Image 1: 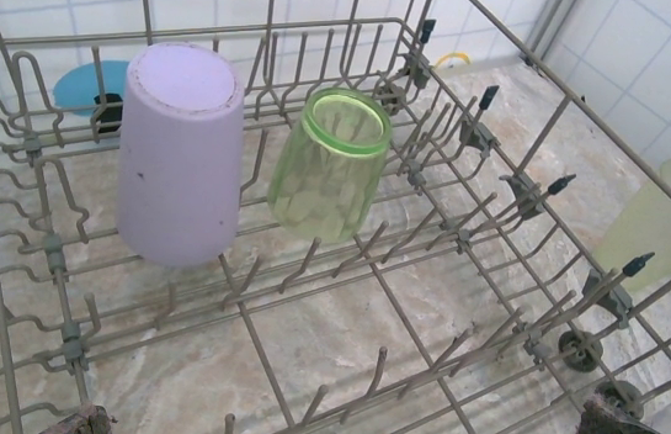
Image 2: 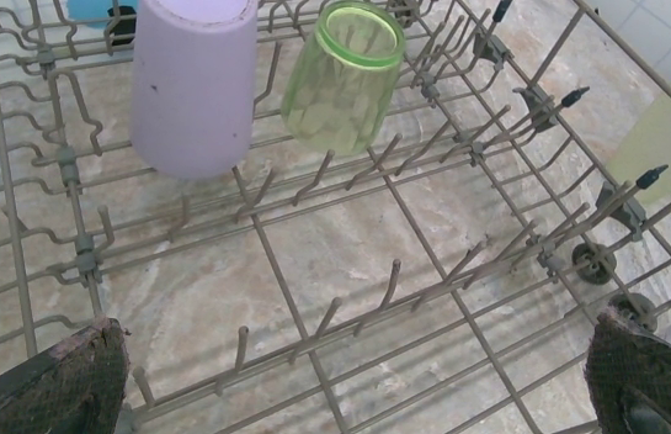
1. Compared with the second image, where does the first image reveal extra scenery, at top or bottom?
Top
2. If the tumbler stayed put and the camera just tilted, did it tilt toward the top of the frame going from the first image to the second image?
No
